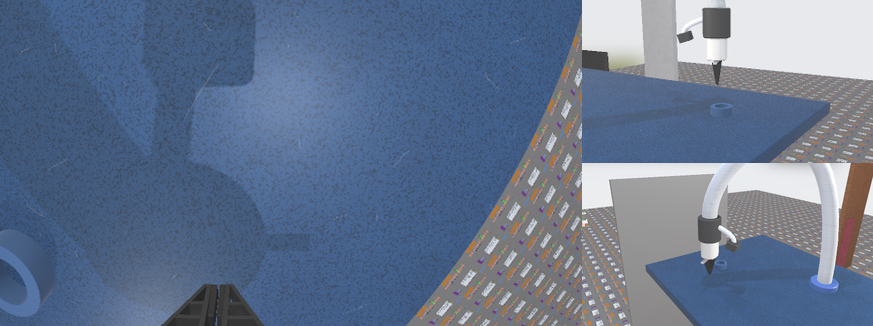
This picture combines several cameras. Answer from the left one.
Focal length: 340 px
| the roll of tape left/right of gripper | left |
